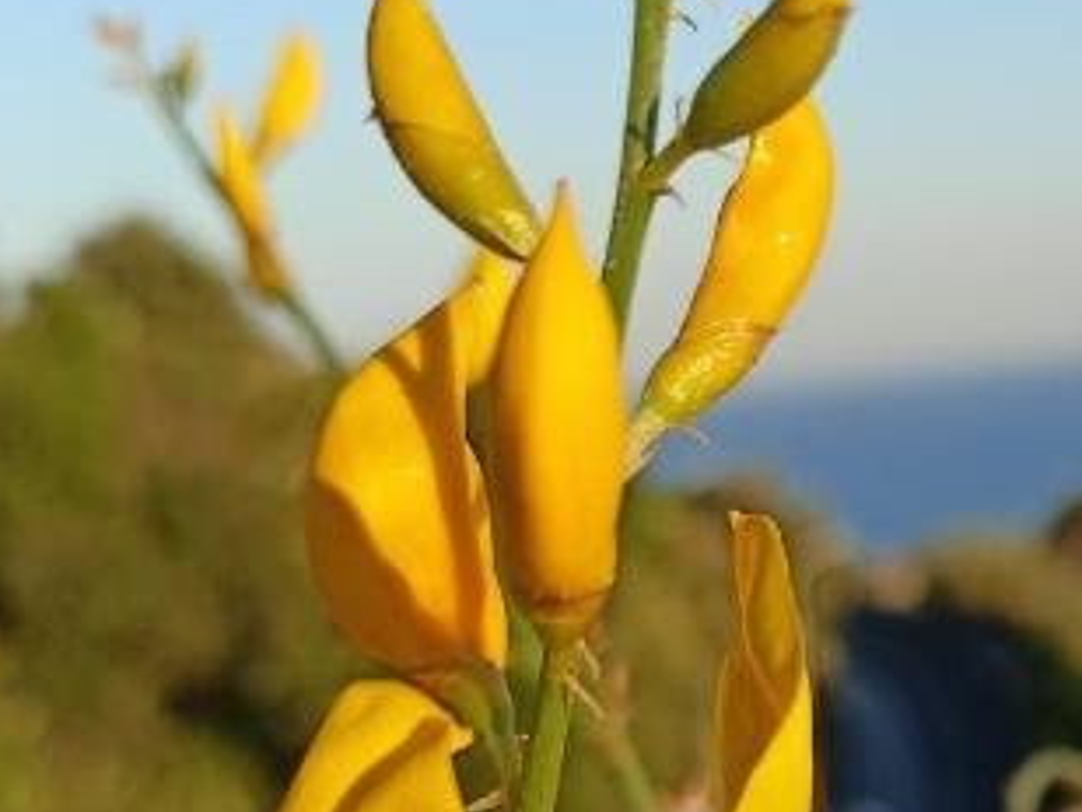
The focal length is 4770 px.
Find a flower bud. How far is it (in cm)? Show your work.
Pixel: (558, 435)
Opposite edges: (558, 197), (558, 631)
Apparent span = 631 - 197 = 434 px
True span ≈ 1.8 cm
Depth = focal length · true span / apparent span = 4770 · 1.8 / 434 = 19.8 cm
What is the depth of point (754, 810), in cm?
20.5
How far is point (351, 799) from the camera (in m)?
0.205
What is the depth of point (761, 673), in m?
0.209
